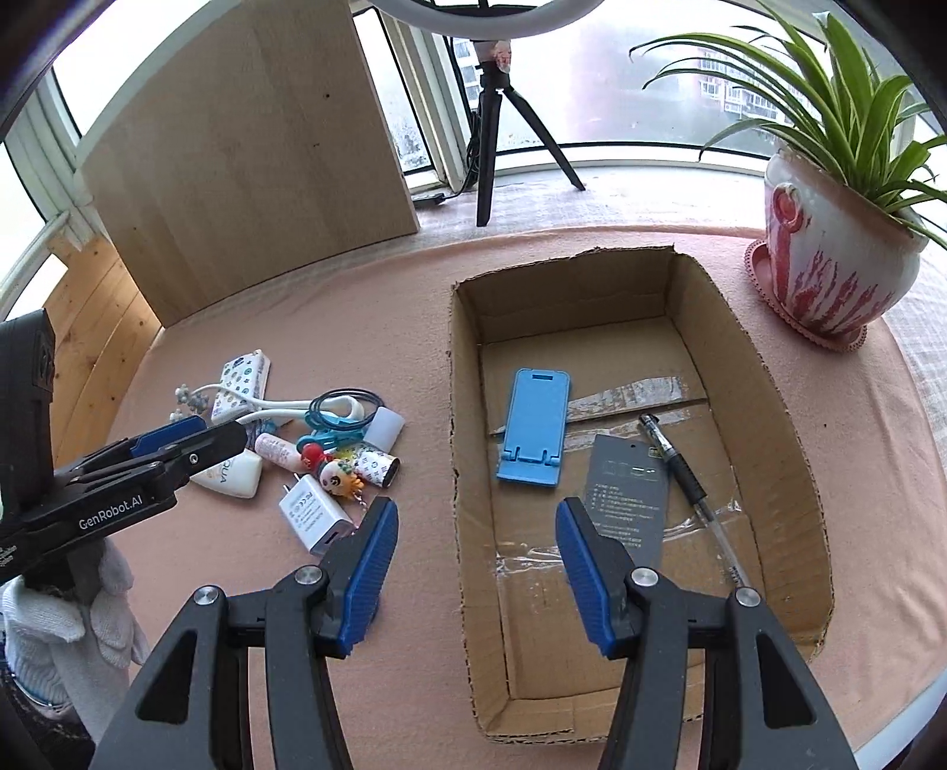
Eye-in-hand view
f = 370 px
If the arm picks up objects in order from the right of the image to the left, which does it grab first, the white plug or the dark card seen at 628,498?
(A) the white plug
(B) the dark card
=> (B)
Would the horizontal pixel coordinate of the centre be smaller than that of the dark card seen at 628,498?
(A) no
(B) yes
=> (B)
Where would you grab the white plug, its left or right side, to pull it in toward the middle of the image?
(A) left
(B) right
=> (B)
